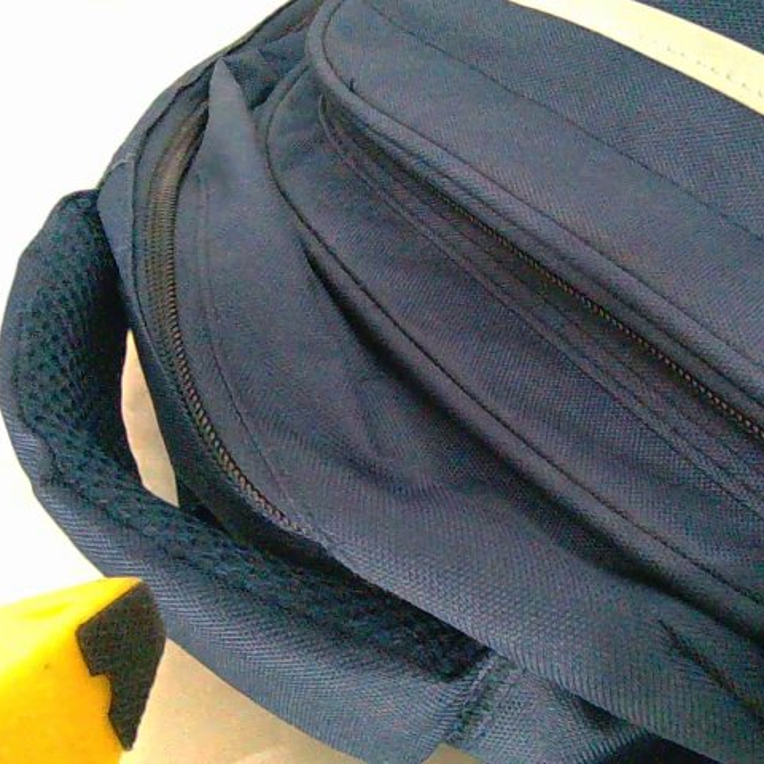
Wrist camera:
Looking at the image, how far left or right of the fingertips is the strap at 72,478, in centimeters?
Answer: left 7.1 cm
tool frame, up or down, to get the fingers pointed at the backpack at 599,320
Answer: up
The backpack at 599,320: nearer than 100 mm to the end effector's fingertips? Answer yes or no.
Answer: yes
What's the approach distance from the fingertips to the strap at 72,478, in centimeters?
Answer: about 2.3 cm
